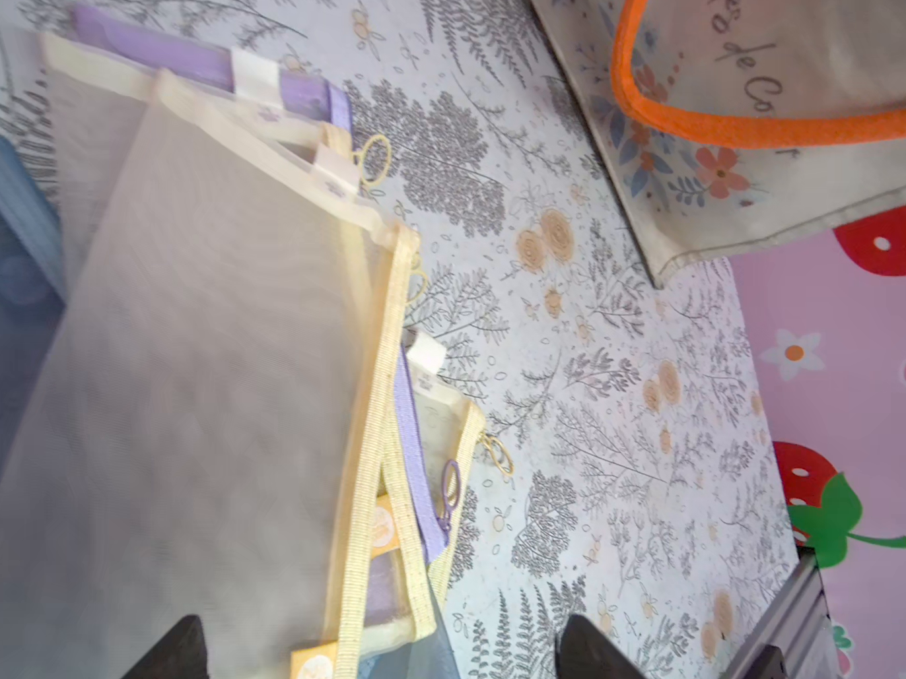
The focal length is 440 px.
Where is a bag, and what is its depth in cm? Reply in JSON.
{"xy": [187, 493], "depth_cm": 16.4}
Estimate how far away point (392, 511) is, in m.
0.187
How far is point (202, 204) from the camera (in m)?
0.185
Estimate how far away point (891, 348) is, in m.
0.479
